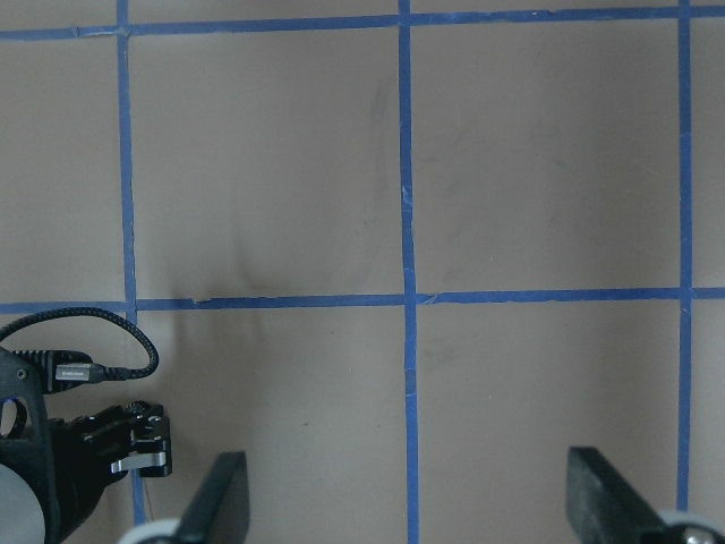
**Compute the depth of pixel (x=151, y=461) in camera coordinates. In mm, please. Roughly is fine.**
400 mm

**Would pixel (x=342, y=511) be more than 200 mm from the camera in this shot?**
Yes

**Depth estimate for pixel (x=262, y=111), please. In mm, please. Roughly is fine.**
454 mm

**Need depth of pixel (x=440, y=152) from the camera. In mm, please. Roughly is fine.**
452 mm

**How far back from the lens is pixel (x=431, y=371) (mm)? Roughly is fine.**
463 mm

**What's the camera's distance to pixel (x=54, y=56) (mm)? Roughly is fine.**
455 mm

